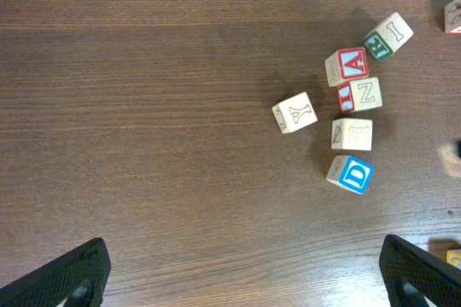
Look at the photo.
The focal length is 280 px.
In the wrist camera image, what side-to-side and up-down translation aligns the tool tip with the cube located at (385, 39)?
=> 14.0cm to the right, 5.4cm up.
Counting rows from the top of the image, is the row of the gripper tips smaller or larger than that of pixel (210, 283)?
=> Smaller.
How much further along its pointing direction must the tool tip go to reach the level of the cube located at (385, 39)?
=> Approx. 22.9cm.
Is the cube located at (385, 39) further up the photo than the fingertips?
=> Yes.
